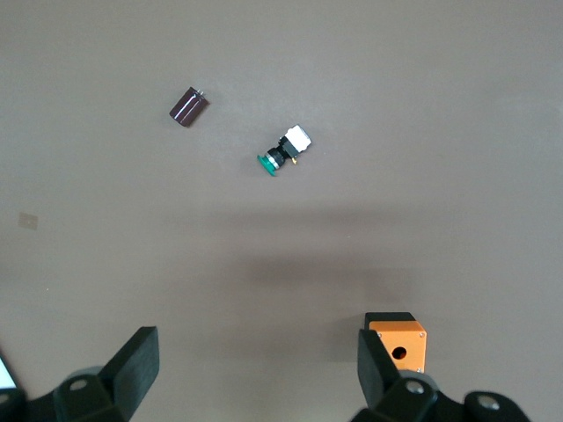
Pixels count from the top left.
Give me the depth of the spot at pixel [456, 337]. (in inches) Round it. 22 inches
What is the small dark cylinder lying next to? It is lying to the left of a push-button-like part with a green end and a white end.
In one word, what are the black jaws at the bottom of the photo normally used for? Gripping
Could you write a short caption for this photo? A robot gripper's view of a dark cylinder and a small green-and-white part on a plain grey surface, with an orange box near one jaw.
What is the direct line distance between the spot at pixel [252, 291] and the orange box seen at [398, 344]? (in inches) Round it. 9 inches
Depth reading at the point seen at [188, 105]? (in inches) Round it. 19 inches
